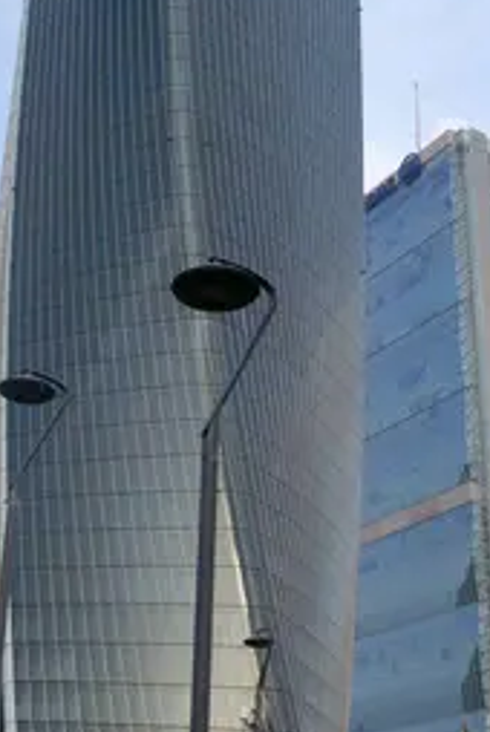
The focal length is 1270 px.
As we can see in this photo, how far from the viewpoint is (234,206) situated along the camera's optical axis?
50.1 m

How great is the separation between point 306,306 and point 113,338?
29.9ft

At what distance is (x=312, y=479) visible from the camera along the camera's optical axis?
4984 centimetres

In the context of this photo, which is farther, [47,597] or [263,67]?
[263,67]

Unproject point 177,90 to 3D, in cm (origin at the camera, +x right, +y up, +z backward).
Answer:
(-270, 1078, -5005)

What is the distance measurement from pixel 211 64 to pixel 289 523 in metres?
18.8

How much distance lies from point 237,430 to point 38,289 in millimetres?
10439

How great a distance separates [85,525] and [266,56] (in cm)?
2223

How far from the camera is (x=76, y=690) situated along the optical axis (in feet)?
144

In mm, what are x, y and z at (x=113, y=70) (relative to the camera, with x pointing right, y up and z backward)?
(-5379, 12036, -51825)

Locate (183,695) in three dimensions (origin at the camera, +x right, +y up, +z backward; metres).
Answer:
(-2.17, -11.50, -43.82)

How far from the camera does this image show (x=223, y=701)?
44.4 m

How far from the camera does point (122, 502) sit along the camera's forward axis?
153 feet

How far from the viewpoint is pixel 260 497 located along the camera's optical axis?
46.1 meters

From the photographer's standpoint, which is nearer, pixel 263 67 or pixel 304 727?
pixel 304 727

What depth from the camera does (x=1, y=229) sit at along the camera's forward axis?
2059 inches

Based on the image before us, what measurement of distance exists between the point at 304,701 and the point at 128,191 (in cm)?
2043

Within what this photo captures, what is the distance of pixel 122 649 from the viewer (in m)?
44.4

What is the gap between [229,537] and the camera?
43.8 metres

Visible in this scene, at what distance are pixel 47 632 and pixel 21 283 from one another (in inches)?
560
